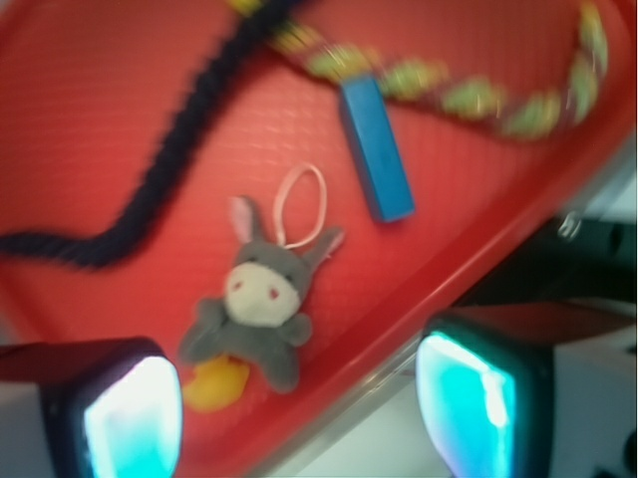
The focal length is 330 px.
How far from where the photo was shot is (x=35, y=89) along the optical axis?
173 millimetres

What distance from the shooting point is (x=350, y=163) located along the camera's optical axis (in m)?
0.167

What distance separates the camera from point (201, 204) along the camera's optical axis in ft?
0.568

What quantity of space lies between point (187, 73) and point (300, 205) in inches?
3.55

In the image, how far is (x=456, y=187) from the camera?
16.4 cm

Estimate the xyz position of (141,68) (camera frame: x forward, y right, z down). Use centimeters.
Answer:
(16.8, -8.6, -9.3)

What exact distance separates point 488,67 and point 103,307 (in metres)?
0.245

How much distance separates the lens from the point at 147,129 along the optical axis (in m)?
0.170

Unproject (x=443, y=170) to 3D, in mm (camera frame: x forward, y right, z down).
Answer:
(164, 71, -37)

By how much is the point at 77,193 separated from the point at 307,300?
0.461 ft

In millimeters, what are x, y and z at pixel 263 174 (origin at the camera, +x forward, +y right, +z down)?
(170, -20, -36)

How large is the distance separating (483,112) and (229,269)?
151mm

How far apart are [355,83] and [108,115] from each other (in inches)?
5.17

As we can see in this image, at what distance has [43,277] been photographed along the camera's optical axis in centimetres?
18.4

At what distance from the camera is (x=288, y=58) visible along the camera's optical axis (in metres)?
0.161

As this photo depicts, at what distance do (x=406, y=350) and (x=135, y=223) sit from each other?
0.505ft

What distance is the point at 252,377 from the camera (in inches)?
7.03

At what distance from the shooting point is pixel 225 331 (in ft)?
0.517
